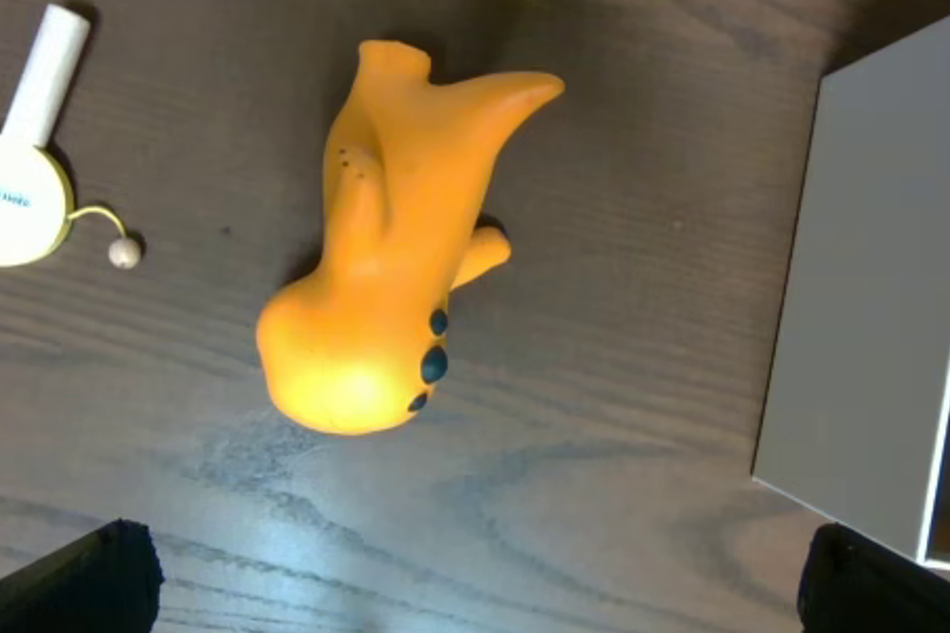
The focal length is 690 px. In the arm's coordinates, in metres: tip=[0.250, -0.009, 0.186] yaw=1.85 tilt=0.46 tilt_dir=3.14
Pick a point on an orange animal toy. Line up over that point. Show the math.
Orange animal toy: at (354, 320)
Going straight down, the gripper lands at: (409, 410)
Offset right in the image ~ -0.018 m
Offset up in the image ~ 0.030 m
Image right, in the arm's axes = (cos(yaw), sin(yaw)) = (cos(1.85), sin(1.85)) = (-0.276, 0.961)
Image up, in the arm's axes = (-sin(yaw), cos(yaw)) = (-0.961, -0.276)
Move = offset right * image right + offset up * image up = -0.018 * (-0.276, 0.961) + 0.030 * (-0.961, -0.276) = (-0.024, -0.026) m
Target = tip + move = (0.250, -0.009) + (-0.024, -0.026) = (0.226, -0.035) m
Distance to move = sqrt((-0.024)**2 + (-0.026)**2) = 0.035 m
Lined up to begin with (within 0.02 m)? 0.035 >= 0.02, so no
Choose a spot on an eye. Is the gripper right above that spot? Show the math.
Eye: at (434, 360)
Going straight down, the gripper lands at: (409, 410)
Offset right in the image ~ 0.008 m
Offset up in the image ~ 0.017 m
Image right, in the arm's axes = (cos(yaw), sin(yaw)) = (cos(1.85), sin(1.85)) = (-0.276, 0.961)
Image up, in the arm's axes = (-sin(yaw), cos(yaw)) = (-0.961, -0.276)
Move = offset right * image right + offset up * image up = 0.008 * (-0.276, 0.961) + 0.017 * (-0.961, -0.276) = (-0.019, 0.003) m
Target = tip + move = (0.250, -0.009) + (-0.019, 0.003) = (0.231, -0.006) m
Distance to move = sqrt((-0.019)**2 + 0.003**2) = 0.019 m
Lined up (within 0.02 m)? 0.019 < 0.02, so yes
